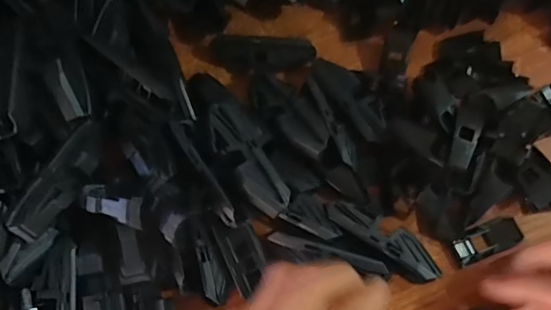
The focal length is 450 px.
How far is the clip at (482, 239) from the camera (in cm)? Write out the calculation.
Endpoints: (454, 254), (519, 227)
Physical span: about 4.1 cm
Span in the image = sqrt((519 - 454)^2 + (254 - 227)^2) = 70 px
Depth = focal length * physical span / span in the image = 450 * 4.1 / 70 = 26.4 cm
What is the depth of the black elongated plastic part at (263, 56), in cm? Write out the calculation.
Endpoints: (211, 53), (315, 57)
Physical span: about 7.3 cm
Span in the image = sqrt((315 - 211)^2 + (57 - 53)^2) = 104 px
Depth = focal length * physical span / span in the image = 450 * 7.3 / 104 = 31.6 cm
